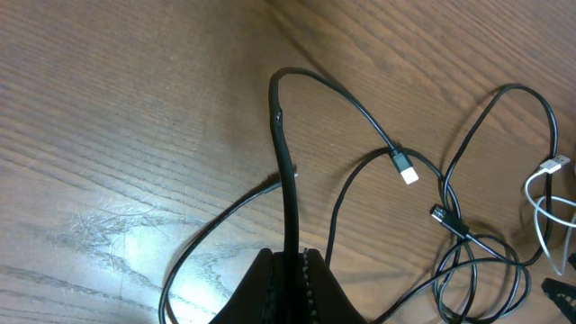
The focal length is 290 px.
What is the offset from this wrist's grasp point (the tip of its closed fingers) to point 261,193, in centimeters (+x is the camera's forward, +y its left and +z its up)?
(16.0, 2.4, 0.7)

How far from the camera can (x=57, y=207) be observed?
215 millimetres

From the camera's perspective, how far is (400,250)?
0.304m

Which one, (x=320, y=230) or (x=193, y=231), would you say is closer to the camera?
(x=193, y=231)

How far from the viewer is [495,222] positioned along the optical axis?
33.8 centimetres

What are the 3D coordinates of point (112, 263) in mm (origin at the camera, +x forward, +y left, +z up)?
(229, 140, -79)

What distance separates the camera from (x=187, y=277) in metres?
0.247

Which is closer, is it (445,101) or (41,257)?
(41,257)

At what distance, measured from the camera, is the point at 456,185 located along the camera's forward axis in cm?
31.6

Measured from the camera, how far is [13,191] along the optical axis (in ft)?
0.676

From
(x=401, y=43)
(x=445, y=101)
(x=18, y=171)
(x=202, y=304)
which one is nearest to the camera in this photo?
(x=18, y=171)

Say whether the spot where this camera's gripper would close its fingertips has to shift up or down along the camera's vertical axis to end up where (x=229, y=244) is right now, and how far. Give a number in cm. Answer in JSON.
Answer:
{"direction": "down", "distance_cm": 3.7}

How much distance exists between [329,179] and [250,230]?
8.6cm

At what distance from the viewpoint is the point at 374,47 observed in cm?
27.1

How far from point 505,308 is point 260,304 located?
1.399 feet

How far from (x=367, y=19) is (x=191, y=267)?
0.270 metres

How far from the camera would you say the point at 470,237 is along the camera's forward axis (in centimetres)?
32.2

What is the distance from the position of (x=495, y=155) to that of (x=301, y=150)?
0.755 ft

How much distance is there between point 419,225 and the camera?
0.308 metres

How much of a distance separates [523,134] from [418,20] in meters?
0.187

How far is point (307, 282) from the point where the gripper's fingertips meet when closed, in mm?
23

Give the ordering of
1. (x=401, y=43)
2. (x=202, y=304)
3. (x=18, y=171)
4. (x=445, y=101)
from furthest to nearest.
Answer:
(x=445, y=101), (x=401, y=43), (x=202, y=304), (x=18, y=171)

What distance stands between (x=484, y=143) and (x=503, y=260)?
14.1 cm

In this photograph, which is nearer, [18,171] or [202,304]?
[18,171]

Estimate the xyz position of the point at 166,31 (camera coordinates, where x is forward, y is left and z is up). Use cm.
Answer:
(22.2, 9.4, 10.0)

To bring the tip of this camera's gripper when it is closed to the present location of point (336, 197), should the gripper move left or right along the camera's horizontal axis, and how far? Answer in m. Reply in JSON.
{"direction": "right", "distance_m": 0.045}

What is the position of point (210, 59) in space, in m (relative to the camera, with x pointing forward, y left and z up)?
(0.233, 0.064, 0.082)
